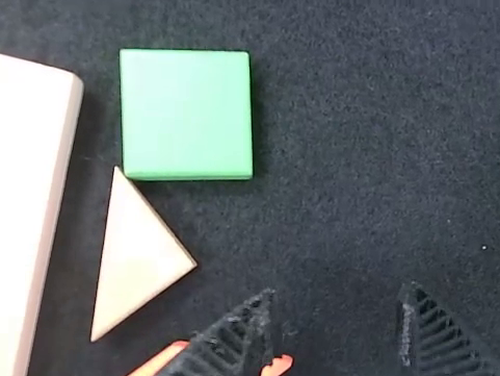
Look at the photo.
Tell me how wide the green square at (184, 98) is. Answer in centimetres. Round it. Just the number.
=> 4
